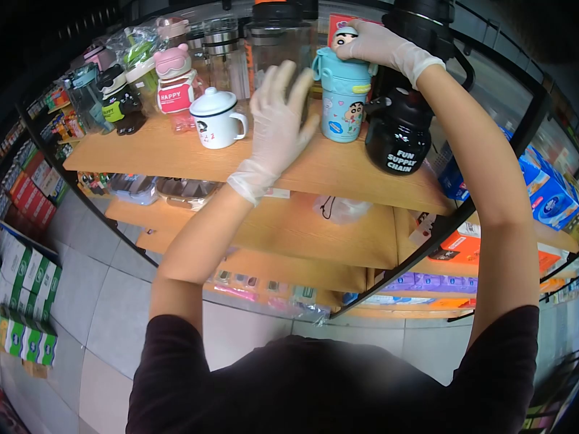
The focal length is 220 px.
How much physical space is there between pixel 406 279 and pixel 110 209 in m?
1.12

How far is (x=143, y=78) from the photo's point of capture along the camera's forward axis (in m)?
0.37

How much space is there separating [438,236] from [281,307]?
101.8 centimetres

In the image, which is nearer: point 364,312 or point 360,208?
point 360,208

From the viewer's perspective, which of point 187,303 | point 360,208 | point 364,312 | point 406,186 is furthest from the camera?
point 364,312

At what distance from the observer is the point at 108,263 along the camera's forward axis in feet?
4.29

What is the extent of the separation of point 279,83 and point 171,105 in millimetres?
229

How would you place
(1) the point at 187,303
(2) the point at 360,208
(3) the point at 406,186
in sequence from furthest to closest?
(2) the point at 360,208 > (3) the point at 406,186 > (1) the point at 187,303

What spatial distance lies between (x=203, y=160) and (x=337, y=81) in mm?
278

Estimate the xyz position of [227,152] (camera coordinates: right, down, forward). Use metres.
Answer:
(-0.115, -0.121, 0.394)

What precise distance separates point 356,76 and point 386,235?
454 millimetres

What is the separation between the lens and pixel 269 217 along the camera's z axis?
2.142ft

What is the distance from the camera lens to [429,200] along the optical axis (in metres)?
0.34

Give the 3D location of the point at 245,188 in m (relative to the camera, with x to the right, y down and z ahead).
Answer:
(-0.061, -0.040, 0.305)

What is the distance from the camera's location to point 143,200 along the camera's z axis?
595 mm

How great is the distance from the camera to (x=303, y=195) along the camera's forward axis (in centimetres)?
67.6

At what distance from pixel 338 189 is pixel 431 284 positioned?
0.66 meters

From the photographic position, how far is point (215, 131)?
0.36 metres

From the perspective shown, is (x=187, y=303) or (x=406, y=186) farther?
(x=406, y=186)

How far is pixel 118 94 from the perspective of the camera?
1.134ft

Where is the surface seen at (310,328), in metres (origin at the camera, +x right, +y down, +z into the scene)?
(0.132, 0.655, 1.189)

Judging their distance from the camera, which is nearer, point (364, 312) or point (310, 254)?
point (310, 254)

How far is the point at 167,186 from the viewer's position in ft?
2.13
